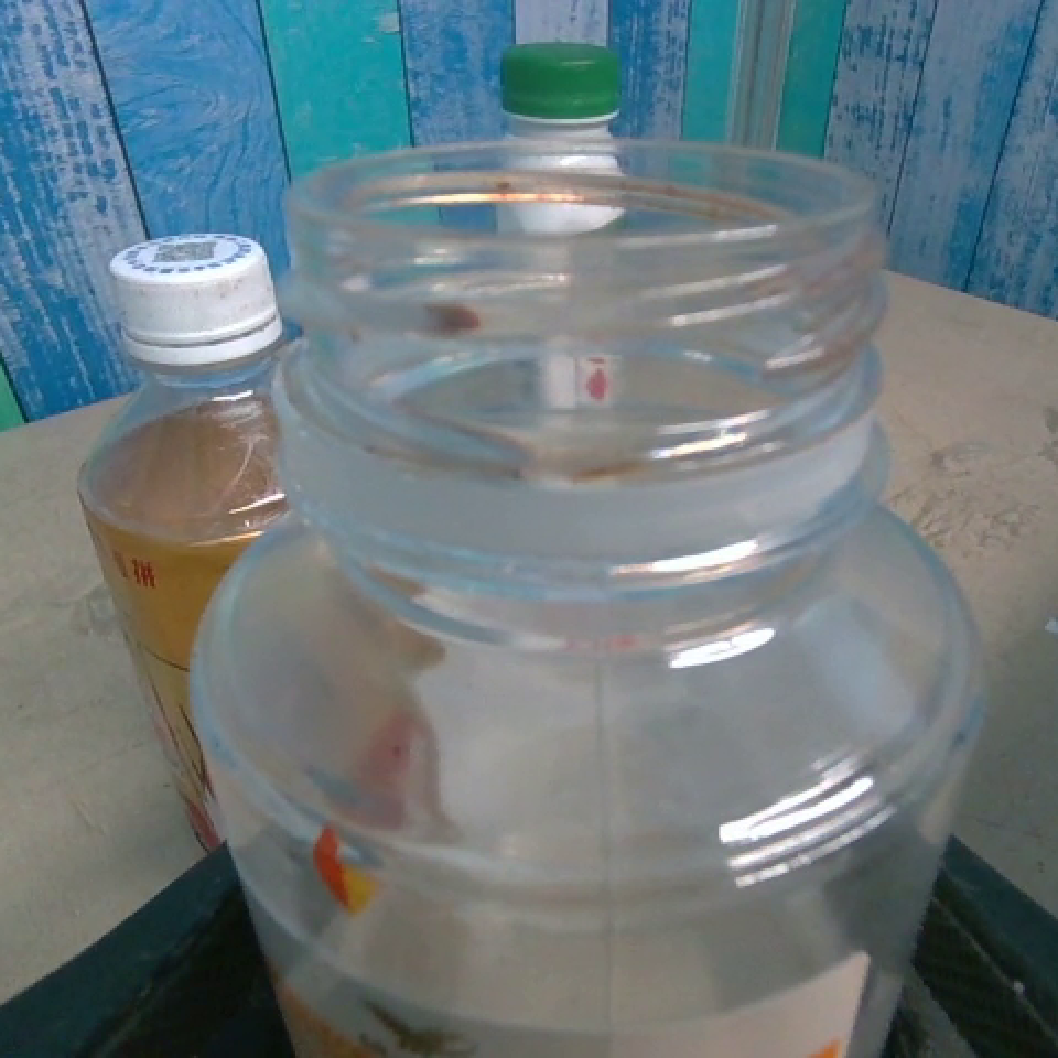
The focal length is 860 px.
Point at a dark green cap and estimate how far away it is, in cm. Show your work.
Position in the image: (569, 82)
Endpoints: (501, 80), (620, 80)
Apparent span = 620 - 501 = 119 px
Actual span ~ 4.0 cm
Depth = focal length * actual span / apparent span = 860 * 4.0 / 119 = 28.9 cm
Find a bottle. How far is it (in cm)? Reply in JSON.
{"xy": [177, 483], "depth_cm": 17.3}
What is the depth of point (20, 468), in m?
0.441
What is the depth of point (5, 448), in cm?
45.6
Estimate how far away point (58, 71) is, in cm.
43.9
